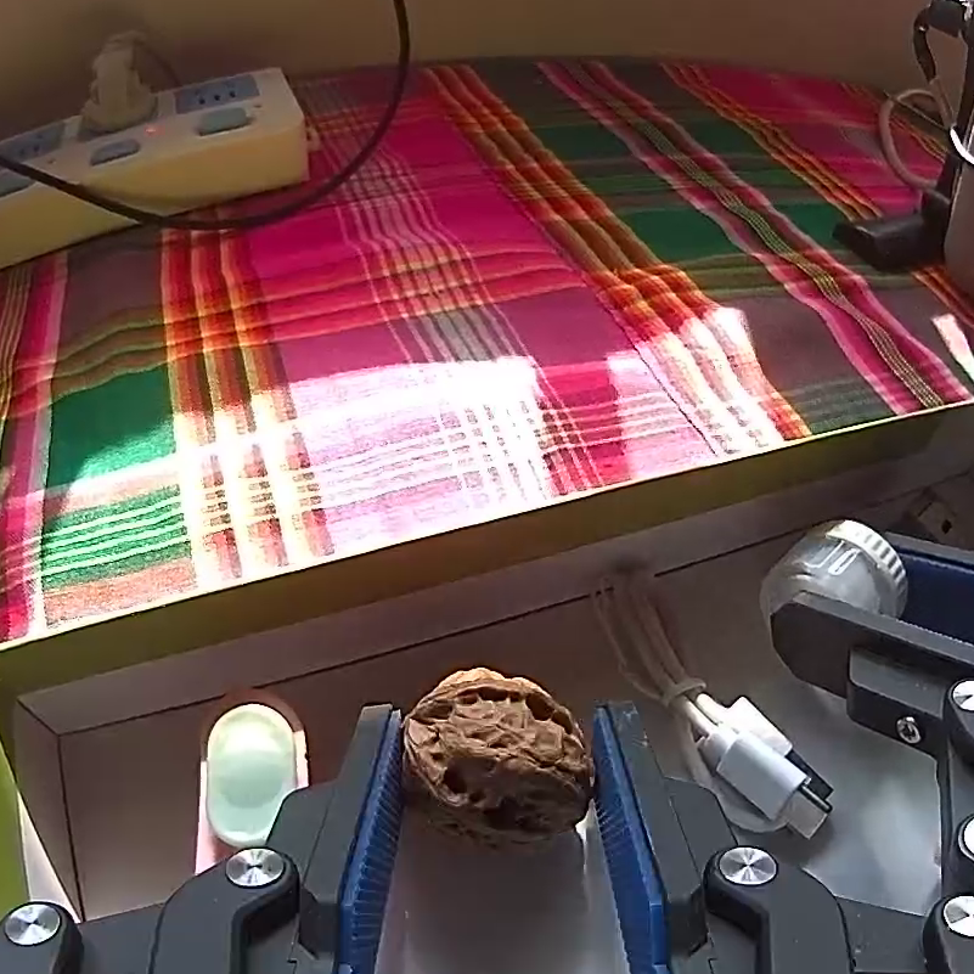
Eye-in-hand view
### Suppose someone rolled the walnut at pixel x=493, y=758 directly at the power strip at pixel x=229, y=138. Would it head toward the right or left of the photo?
left

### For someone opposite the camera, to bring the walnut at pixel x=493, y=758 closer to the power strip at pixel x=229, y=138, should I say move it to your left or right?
right

